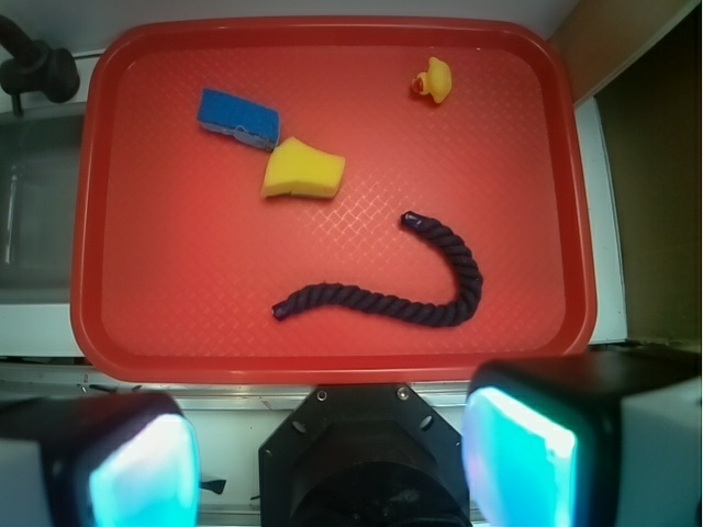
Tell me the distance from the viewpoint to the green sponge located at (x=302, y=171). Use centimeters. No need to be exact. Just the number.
26

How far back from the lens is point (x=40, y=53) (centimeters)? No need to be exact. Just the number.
28

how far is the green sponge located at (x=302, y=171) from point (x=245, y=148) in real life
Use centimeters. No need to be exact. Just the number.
7

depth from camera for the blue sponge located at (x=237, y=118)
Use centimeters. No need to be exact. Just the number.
27

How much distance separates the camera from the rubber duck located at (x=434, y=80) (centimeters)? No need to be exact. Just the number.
28

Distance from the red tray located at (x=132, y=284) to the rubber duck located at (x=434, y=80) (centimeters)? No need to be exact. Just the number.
29

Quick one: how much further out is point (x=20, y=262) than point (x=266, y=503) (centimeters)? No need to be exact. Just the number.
4

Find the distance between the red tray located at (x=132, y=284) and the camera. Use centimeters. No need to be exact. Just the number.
29

